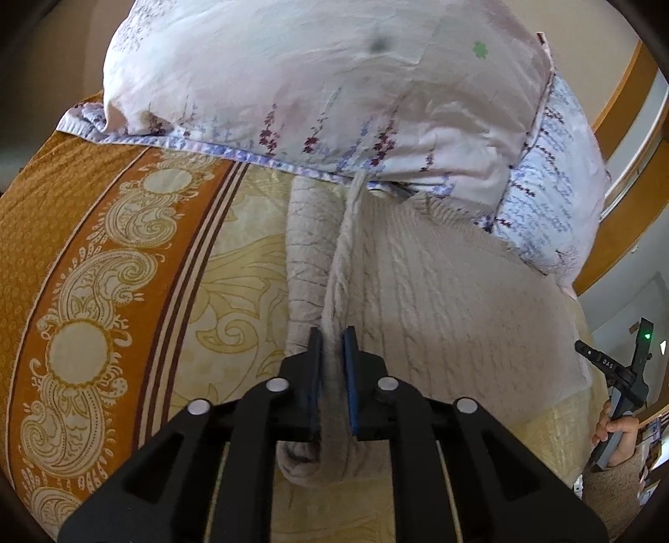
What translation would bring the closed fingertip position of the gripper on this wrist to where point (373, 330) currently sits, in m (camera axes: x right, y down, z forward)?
(0.025, 0.000, 0.022)

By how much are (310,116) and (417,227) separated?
5.92 inches

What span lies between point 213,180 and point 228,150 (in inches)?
1.73

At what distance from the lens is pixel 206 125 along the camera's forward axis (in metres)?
0.177

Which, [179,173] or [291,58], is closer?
[291,58]

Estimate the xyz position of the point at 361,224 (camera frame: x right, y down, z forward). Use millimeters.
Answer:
(23, -41, 211)

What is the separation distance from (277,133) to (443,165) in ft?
0.570

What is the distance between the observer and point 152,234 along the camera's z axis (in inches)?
5.56

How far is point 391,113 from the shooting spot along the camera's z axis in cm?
19.5

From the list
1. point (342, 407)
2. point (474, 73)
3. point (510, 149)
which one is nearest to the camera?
point (342, 407)

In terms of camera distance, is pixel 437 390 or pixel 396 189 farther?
pixel 396 189

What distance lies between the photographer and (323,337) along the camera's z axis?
0.428 feet

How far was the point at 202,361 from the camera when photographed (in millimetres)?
113

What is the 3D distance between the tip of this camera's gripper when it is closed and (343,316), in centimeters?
1.9

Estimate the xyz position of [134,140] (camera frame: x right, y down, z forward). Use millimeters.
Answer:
(-205, -136, 179)

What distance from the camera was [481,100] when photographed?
197 millimetres

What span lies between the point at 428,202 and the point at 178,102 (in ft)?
0.912

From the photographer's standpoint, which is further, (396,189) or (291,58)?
(396,189)

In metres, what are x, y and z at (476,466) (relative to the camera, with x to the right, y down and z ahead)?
(0.036, 0.048, 0.043)

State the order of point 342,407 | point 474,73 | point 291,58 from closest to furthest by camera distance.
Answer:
point 342,407
point 291,58
point 474,73

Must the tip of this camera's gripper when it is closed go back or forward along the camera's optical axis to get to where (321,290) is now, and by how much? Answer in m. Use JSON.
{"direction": "forward", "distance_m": 0.023}

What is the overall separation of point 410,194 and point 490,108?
15.0 centimetres

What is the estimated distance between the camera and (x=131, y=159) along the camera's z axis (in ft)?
0.552

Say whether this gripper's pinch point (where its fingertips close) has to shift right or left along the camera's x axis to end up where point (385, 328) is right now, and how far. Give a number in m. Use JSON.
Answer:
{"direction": "right", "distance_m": 0.033}

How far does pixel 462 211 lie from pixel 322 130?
20.4 cm

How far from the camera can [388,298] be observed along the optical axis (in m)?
0.173

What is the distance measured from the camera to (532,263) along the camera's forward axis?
1.205 feet
